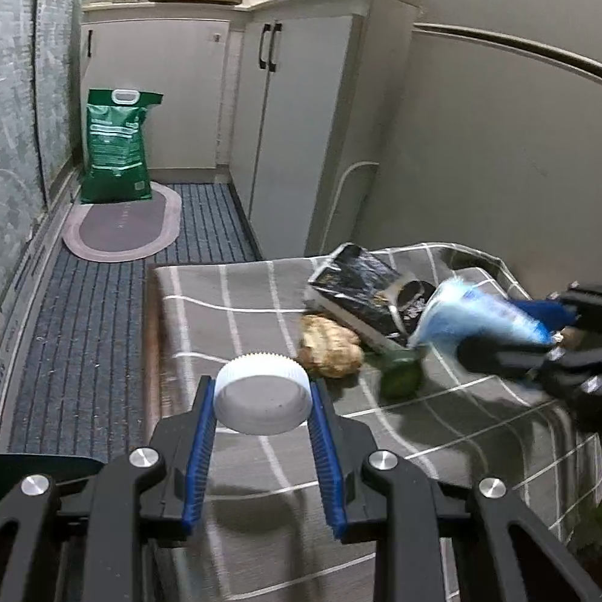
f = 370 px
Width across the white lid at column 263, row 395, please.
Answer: 2.9 cm
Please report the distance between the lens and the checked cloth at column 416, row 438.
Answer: 16.7 cm
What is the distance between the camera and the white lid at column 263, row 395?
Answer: 10.8 cm
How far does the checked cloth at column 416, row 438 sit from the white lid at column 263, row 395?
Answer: 10.7 cm
